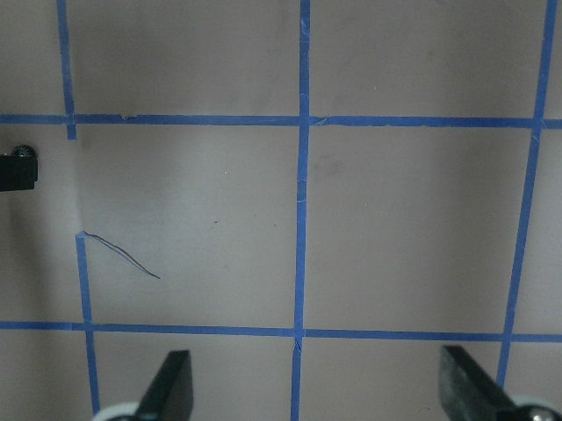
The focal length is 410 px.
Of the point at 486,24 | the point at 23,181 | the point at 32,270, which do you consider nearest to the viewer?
the point at 23,181

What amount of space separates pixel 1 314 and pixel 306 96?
435mm

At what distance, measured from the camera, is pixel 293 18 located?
400 millimetres

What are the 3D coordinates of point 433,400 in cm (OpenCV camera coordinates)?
(17.6, 23.0, 48.3)

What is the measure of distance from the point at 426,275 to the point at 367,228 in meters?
0.09

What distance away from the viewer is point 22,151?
1.406 feet

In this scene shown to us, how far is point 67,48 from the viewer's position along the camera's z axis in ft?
1.35

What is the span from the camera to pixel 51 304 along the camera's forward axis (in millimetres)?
471

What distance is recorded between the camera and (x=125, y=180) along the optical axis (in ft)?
1.44

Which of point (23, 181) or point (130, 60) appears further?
point (130, 60)

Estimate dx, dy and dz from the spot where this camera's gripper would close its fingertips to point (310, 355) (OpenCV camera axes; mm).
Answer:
(17, 114, 316)

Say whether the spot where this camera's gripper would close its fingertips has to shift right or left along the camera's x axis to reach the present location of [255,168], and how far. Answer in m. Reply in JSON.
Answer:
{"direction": "left", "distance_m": 0.043}

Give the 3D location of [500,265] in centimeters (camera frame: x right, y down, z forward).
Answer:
(23.7, 6.4, 44.7)

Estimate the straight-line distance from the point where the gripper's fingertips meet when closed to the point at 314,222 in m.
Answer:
0.29

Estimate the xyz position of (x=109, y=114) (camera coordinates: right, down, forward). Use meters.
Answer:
(-0.185, -0.098, 0.424)

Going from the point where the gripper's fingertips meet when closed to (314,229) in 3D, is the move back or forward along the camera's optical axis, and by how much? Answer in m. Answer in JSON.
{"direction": "forward", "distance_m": 0.285}

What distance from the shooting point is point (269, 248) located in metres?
0.45

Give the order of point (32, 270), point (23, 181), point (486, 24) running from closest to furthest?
point (23, 181) → point (486, 24) → point (32, 270)

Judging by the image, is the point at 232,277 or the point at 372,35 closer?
the point at 372,35

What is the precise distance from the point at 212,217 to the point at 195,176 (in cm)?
4.7

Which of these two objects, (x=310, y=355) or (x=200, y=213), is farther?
(x=310, y=355)

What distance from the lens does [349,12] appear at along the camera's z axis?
0.40 metres

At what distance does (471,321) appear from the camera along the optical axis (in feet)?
1.51

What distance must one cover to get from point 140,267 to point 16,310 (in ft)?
0.53

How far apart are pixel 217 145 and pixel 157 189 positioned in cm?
8.2

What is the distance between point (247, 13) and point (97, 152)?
0.21 meters

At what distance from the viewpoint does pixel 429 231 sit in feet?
1.45
